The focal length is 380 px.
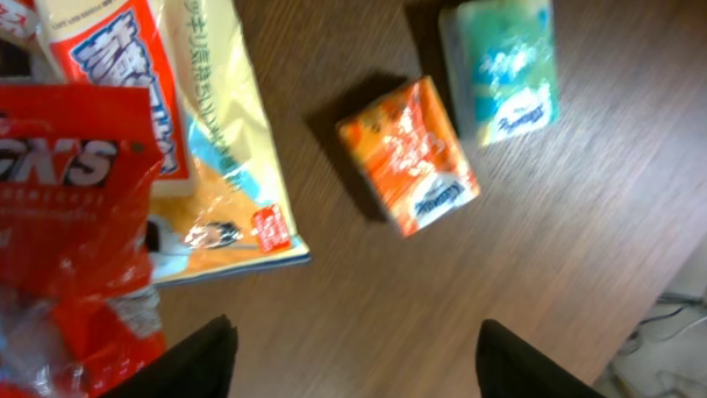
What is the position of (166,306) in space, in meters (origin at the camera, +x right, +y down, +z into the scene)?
(-0.115, 0.066, 0.231)

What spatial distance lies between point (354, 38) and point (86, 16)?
0.12 meters

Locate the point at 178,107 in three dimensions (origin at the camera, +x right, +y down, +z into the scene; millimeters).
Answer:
(-75, -39, 162)

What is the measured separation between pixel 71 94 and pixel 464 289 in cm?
24.6

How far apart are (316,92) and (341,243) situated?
0.09 metres

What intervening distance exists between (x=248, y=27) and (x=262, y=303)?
0.534 ft

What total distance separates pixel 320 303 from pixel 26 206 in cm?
16.5

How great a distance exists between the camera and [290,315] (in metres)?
0.25

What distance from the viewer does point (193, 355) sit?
0.07m

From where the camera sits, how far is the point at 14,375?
13.9 cm

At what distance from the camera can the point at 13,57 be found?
17.6 centimetres

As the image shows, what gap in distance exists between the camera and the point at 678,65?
24.5cm

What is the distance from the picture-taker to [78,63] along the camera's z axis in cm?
13.0

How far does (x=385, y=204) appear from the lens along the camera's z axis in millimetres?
208

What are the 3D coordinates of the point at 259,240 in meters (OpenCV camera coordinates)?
(-0.050, 0.022, 0.204)

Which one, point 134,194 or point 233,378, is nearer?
point 134,194

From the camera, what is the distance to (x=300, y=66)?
204mm

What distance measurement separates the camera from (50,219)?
0.434 ft

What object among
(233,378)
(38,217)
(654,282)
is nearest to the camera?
(38,217)

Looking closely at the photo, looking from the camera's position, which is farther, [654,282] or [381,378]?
[654,282]

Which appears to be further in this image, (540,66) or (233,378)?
(233,378)

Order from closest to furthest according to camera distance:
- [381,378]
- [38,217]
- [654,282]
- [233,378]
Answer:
1. [38,217]
2. [233,378]
3. [381,378]
4. [654,282]

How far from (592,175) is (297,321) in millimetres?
225
